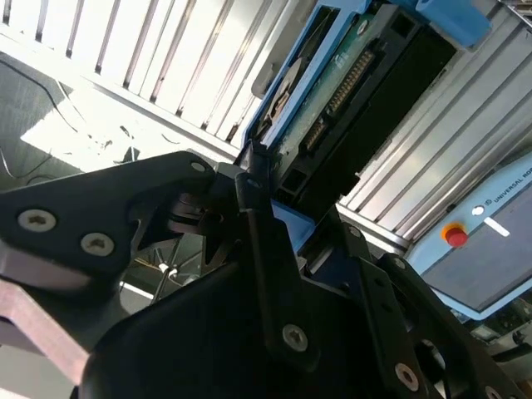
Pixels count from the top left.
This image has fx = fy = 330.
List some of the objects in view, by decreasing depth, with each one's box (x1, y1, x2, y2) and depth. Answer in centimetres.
- green circuit board: [276, 15, 374, 156], 11.5 cm
- black electronic module: [271, 4, 456, 219], 10.6 cm

